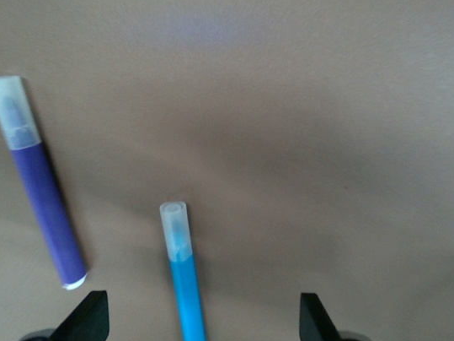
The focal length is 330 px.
### Am I supposed to move up or down in my camera frame to point at the blue marker at (5, 91)?
Up

### Sideways distance, fingertips to the blue marker at (5, 91)?
Left: 101 millimeters

### What depth would a depth sensor at the camera report for the blue marker at (5, 91)?
About 161 millimeters

